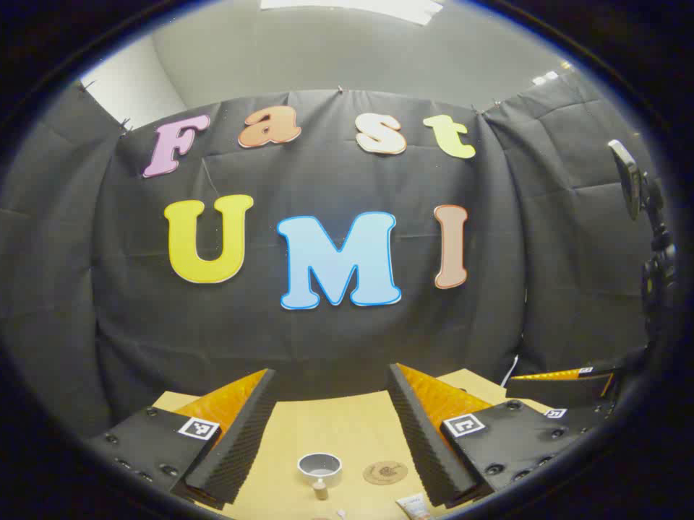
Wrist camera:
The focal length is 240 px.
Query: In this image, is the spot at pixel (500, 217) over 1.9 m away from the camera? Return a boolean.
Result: false
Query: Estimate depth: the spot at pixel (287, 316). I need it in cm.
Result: about 73.6 cm
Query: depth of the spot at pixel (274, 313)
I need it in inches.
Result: about 28.8 in
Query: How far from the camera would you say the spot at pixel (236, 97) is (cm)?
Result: about 78.8 cm
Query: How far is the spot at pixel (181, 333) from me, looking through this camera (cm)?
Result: about 67.7 cm
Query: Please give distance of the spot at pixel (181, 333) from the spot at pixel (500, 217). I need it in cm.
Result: about 141.6 cm
